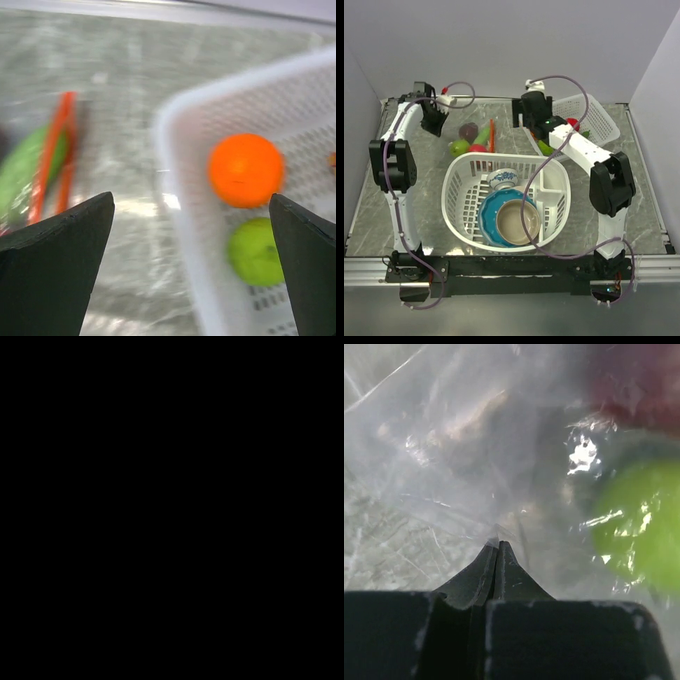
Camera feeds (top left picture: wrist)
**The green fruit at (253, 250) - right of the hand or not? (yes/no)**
Yes.

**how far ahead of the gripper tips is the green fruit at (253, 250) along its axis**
~0.7 in.

